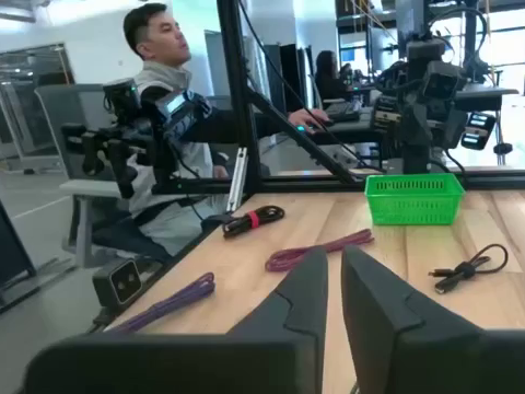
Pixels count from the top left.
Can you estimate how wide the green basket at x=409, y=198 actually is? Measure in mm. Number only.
139

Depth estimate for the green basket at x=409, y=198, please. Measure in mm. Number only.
552

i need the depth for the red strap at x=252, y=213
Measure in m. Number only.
0.631

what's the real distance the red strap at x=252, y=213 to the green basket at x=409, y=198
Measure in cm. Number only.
26.8

